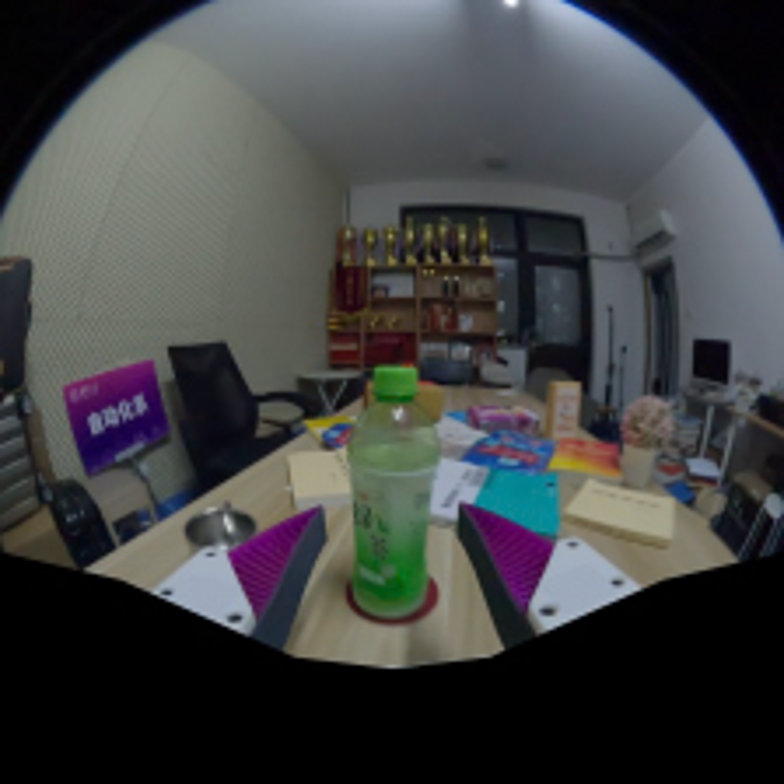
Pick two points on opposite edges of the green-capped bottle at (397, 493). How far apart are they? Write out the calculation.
True size ~ 5.3 cm
Edges: (351, 493), (428, 493)
Apparent size = 428 - 351 = 77 px
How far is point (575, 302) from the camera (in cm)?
305.9
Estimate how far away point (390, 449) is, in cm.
19.0
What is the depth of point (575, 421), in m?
0.705
